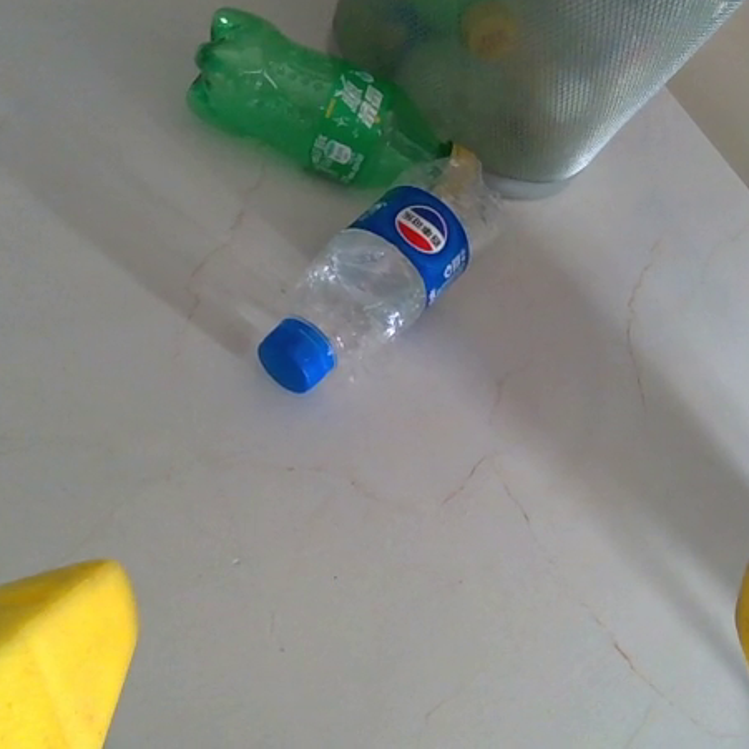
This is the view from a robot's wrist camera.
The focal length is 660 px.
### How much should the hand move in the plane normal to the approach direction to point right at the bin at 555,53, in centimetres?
6.8cm right / 6.4cm up

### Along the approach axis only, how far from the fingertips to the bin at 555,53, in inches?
Approx. 12.6in

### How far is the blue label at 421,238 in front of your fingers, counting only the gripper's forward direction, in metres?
Approx. 0.230m

